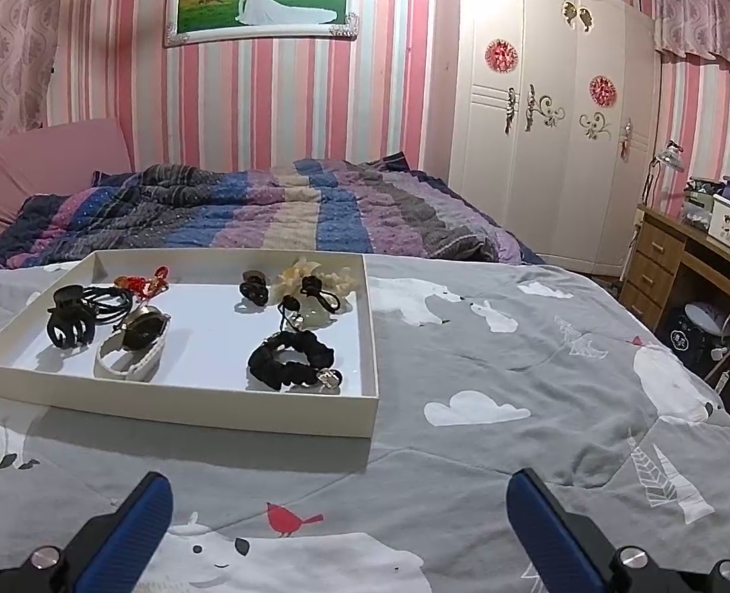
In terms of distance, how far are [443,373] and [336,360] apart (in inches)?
3.40

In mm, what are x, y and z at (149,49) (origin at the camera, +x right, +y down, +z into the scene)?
(-1497, -1883, 2275)

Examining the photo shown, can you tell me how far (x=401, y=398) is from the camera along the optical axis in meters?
0.288

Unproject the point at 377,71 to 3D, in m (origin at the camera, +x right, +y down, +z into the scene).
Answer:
(0.110, -1.606, 2.584)

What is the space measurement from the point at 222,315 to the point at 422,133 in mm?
2787

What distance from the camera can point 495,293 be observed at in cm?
45.8

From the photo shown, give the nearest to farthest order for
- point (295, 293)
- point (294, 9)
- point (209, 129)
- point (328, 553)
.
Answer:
point (328, 553)
point (295, 293)
point (294, 9)
point (209, 129)

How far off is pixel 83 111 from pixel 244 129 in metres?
1.183

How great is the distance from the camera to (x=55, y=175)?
1.689m

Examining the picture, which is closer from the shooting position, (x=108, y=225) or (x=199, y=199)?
(x=108, y=225)

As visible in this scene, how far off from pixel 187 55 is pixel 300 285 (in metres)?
2.879

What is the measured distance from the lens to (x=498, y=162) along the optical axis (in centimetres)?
233.4

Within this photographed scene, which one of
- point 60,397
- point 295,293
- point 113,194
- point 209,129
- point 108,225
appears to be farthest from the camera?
point 209,129

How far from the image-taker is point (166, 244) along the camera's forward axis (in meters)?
1.157

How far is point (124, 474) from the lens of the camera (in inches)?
7.62

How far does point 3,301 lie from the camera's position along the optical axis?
36.5 cm

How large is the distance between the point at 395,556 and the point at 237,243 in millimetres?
1108

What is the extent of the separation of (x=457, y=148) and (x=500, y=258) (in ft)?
4.211

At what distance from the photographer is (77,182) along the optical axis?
6.220ft

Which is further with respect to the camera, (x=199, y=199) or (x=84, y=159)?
(x=84, y=159)

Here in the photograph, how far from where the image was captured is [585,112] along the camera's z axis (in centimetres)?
220.4

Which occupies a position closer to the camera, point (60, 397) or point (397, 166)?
point (60, 397)

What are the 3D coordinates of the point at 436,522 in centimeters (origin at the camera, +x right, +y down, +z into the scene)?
(4.1, 12.0, 19.3)
